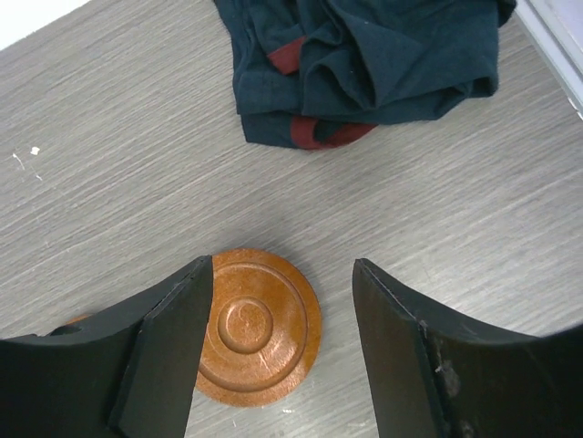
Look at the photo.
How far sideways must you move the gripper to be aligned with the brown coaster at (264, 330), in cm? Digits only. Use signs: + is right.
-1.3
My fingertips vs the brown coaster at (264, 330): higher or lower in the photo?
higher
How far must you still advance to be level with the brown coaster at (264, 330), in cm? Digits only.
2.2
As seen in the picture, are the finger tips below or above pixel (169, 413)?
above
